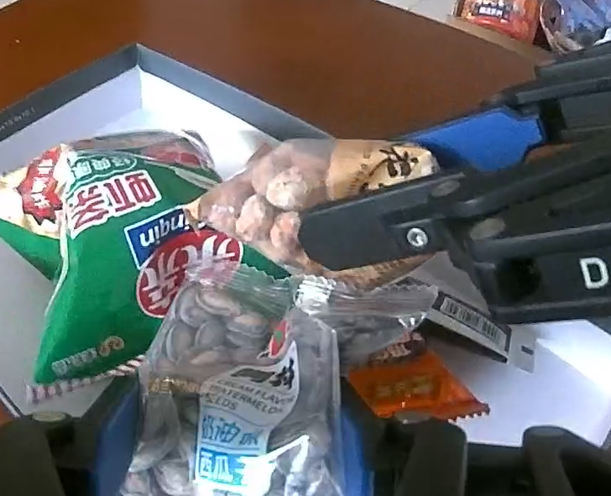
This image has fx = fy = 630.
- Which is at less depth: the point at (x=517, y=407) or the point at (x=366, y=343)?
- The point at (x=366, y=343)
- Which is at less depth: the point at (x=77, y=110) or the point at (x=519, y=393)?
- The point at (x=519, y=393)
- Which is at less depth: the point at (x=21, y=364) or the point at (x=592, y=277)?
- The point at (x=592, y=277)
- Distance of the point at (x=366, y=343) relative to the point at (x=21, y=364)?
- Roughly 0.151 metres
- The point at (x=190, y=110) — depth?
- Roughly 0.327 metres
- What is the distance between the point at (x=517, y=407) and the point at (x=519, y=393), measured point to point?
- Roughly 0.006 metres
